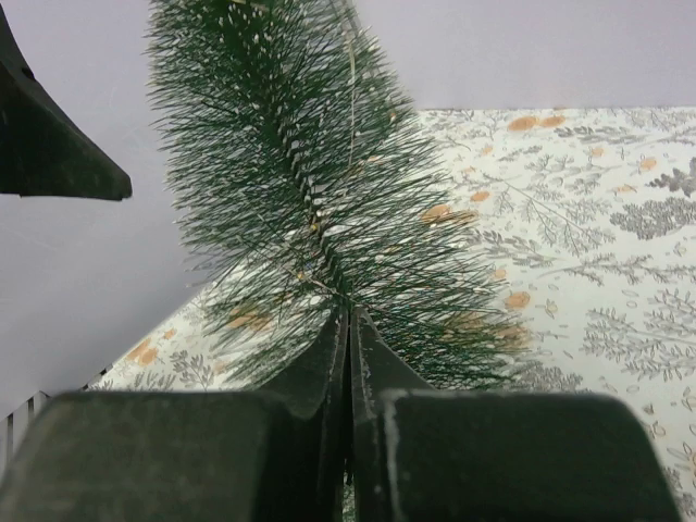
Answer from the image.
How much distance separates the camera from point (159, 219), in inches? about 25.1 inches
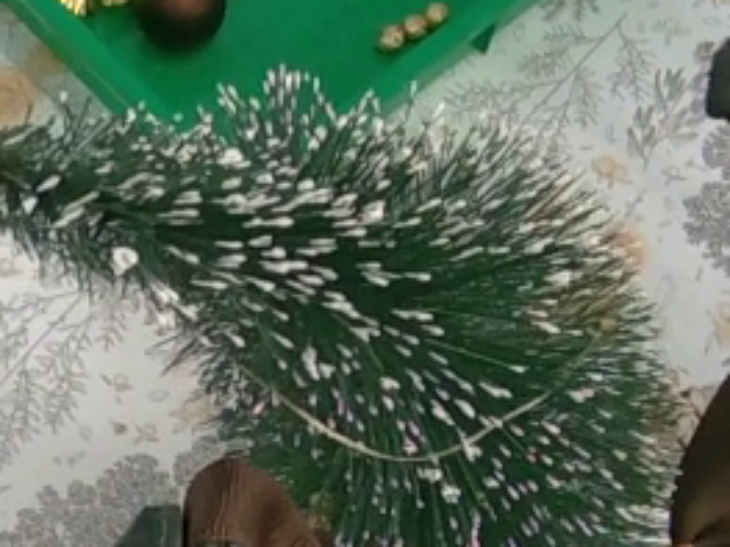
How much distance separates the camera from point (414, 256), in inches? about 6.1 inches
